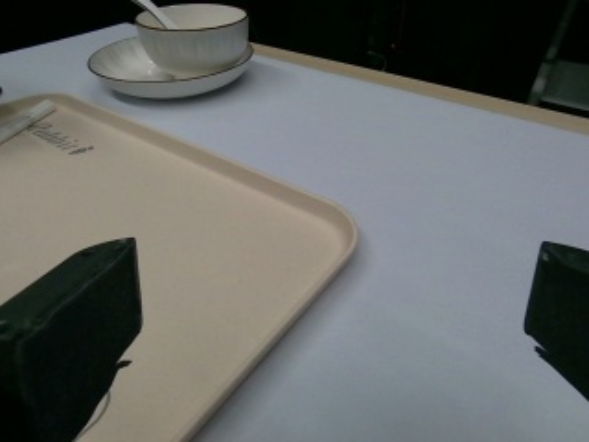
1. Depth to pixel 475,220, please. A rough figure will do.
About 265 millimetres
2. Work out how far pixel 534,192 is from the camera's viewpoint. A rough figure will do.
About 289 millimetres
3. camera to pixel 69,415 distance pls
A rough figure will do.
About 65 millimetres
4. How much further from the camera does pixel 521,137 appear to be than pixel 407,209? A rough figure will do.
About 75 millimetres
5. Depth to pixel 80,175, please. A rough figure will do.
About 306 millimetres
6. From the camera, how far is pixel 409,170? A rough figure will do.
About 311 millimetres
